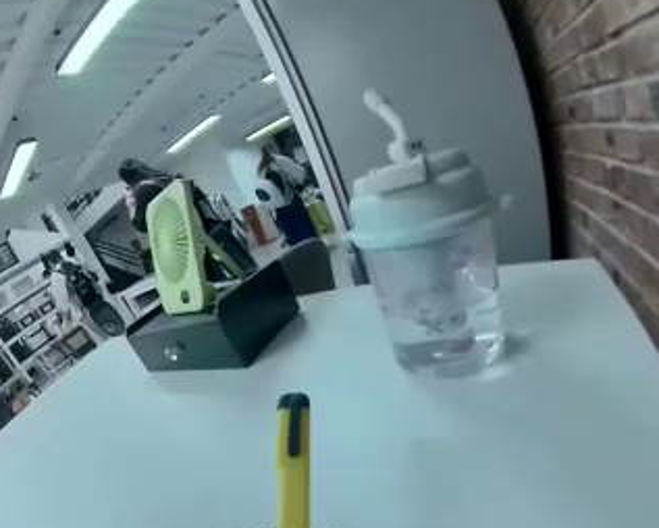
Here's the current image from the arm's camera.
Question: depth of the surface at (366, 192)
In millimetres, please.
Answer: 200

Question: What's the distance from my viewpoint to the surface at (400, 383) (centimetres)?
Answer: 23

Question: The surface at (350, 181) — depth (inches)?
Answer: 34

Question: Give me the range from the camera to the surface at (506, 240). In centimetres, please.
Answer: 79

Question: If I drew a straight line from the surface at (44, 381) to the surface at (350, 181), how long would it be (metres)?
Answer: 4.52

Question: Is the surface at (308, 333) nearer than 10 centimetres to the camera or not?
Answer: no

